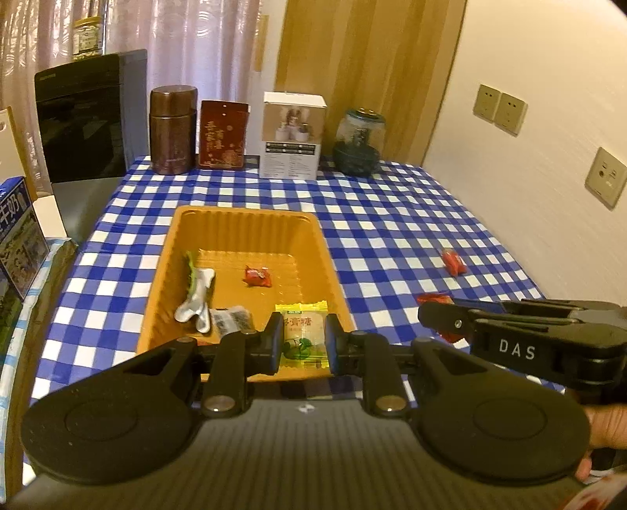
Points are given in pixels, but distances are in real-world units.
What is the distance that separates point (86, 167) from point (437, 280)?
3.253 feet

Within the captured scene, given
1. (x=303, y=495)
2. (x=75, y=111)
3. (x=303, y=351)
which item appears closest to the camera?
(x=303, y=495)

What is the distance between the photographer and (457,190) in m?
0.76

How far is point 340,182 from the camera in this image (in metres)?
0.70

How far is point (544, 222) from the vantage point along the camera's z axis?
47.5cm

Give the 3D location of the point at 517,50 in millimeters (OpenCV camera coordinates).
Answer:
(521, -486, 444)

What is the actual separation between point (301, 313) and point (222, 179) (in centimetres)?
55.4

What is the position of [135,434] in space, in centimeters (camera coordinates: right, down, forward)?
(-3.5, 3.8, 4.4)

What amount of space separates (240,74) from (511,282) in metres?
1.49

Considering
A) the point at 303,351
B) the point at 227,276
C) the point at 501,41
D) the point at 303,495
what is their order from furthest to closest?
the point at 501,41
the point at 227,276
the point at 303,351
the point at 303,495

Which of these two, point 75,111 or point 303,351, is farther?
point 75,111

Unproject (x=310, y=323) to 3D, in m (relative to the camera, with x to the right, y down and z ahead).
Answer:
(0.003, 0.036, 0.138)

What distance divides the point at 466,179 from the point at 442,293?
440mm

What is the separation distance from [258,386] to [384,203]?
19.93 inches

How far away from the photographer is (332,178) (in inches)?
28.12

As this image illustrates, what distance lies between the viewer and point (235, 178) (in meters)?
0.65

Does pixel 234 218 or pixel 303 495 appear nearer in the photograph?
pixel 303 495

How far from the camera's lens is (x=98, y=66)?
1.726ft

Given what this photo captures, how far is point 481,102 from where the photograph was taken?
60.7 centimetres

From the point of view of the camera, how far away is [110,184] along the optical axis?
0.76m

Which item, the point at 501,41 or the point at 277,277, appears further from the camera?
the point at 501,41

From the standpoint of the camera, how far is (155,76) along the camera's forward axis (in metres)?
1.19

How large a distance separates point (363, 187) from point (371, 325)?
414mm
